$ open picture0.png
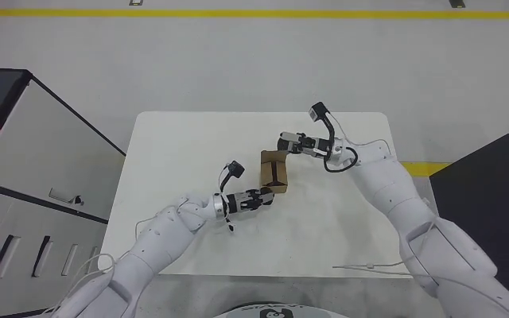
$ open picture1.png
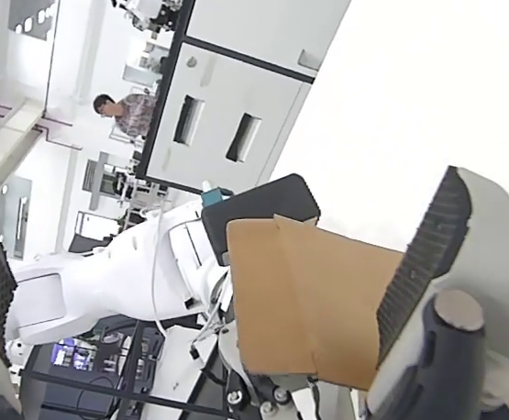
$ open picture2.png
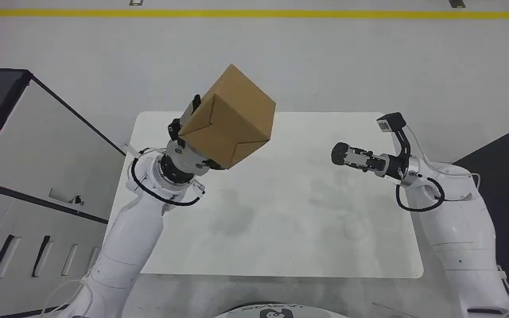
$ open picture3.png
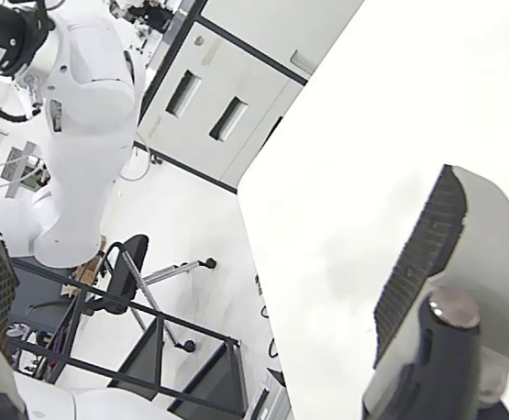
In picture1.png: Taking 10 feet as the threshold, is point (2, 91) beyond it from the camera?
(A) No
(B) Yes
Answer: (B) Yes
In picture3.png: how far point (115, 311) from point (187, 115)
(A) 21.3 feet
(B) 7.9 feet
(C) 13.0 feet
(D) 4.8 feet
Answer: (D) 4.8 feet
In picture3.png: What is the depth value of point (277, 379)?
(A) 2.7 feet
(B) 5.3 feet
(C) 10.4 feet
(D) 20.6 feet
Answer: (B) 5.3 feet
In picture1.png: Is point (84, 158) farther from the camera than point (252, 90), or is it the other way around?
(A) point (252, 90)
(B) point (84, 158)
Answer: (B) point (84, 158)
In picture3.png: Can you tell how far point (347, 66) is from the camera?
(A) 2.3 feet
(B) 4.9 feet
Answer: (A) 2.3 feet
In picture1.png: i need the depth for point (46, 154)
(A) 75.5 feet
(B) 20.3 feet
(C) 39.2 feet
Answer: (B) 20.3 feet
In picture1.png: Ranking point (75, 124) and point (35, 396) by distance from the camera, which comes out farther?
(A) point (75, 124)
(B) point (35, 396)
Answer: (A) point (75, 124)
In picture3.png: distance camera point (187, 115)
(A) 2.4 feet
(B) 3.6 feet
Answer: (B) 3.6 feet
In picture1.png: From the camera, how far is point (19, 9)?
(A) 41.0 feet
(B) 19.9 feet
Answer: (B) 19.9 feet
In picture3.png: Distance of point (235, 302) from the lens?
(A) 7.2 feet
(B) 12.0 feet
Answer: (A) 7.2 feet
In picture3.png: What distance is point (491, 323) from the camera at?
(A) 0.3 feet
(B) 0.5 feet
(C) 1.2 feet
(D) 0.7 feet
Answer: (A) 0.3 feet
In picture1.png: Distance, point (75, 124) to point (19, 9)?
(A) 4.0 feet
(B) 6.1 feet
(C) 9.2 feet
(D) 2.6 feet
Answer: (B) 6.1 feet
